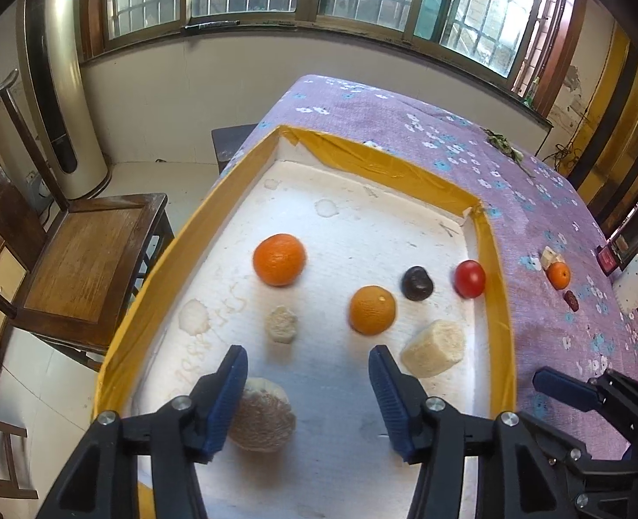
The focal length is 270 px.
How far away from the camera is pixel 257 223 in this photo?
0.215 meters

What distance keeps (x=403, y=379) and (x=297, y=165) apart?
24.1 centimetres

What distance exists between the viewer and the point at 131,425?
58mm

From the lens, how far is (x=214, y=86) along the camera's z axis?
3.594 ft

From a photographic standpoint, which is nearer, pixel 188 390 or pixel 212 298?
pixel 188 390

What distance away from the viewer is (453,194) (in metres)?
0.257

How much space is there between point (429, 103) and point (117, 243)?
137.7cm

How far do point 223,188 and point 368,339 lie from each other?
0.147 meters

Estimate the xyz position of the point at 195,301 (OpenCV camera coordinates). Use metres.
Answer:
(-0.081, 0.027, 0.163)

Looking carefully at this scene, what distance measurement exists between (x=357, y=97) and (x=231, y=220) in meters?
0.413

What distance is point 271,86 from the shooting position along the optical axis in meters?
1.113

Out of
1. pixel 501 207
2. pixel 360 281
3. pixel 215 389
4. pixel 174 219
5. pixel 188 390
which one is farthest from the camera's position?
pixel 174 219

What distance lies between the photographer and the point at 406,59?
0.931 m

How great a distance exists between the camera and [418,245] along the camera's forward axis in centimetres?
23.9

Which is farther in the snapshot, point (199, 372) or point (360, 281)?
point (360, 281)

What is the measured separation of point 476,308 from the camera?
205 mm

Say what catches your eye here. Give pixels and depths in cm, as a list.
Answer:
- yellow-rimmed white tray (492,285): 19.4 cm
- thick slice (432,348): 14.5 cm
- red tomato (469,278): 20.0 cm
- dark plum (417,283): 19.0 cm
- wooden chair (83,259): 46.3 cm

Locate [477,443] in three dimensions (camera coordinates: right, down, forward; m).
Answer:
(0.051, 0.055, 0.058)
